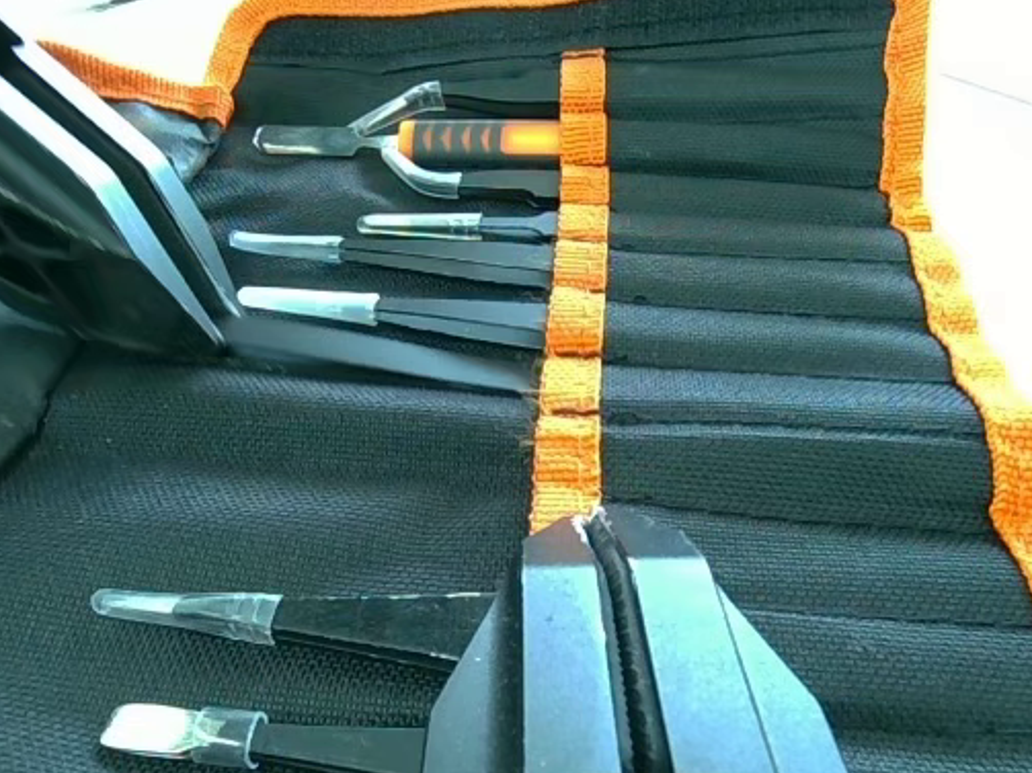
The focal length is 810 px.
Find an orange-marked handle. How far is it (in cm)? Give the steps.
Position in the image: (446, 144)
Endpoints: (399, 144), (559, 144)
Apparent size = 559 - 399 = 160 px
Physical size ≈ 3.5 cm
Distance from the camera = focal length · physical size / apparent size = 810 · 3.5 / 160 = 17.7 cm
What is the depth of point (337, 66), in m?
0.199
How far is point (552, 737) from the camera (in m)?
0.061
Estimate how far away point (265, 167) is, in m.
0.183
